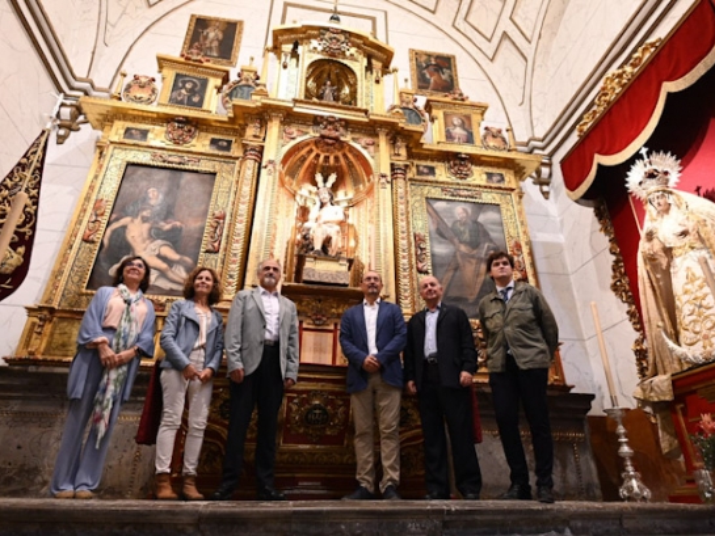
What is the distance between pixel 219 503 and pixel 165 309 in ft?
9.18

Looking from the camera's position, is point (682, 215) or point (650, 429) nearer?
point (682, 215)

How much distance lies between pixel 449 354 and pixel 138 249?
349 cm

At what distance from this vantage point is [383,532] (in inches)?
79.6

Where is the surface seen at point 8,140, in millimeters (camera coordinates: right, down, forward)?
(-4006, -1462, 5526)

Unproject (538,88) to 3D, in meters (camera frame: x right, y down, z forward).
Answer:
(3.01, -2.99, 7.87)

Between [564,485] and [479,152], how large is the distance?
4092mm

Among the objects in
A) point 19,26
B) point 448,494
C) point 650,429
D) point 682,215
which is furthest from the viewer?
point 19,26

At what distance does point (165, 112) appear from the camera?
5.85 m

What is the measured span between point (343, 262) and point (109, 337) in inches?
102

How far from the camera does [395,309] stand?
3.61 m

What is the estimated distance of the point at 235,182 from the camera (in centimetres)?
565

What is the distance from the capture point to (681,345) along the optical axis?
12.1 ft

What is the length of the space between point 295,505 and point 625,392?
437 centimetres

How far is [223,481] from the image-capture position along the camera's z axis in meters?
2.83

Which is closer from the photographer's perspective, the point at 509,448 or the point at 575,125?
the point at 509,448

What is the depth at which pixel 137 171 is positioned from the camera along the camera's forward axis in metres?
5.51

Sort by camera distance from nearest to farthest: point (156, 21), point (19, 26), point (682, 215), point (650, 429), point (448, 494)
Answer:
point (448, 494)
point (682, 215)
point (650, 429)
point (19, 26)
point (156, 21)

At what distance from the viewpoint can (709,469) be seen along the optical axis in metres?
2.89

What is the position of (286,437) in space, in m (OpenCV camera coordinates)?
(-0.58, 1.38, 3.89)

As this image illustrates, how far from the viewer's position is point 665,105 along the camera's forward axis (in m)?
4.28

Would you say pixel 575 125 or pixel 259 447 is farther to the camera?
pixel 575 125

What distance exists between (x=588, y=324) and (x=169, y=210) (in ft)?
17.2
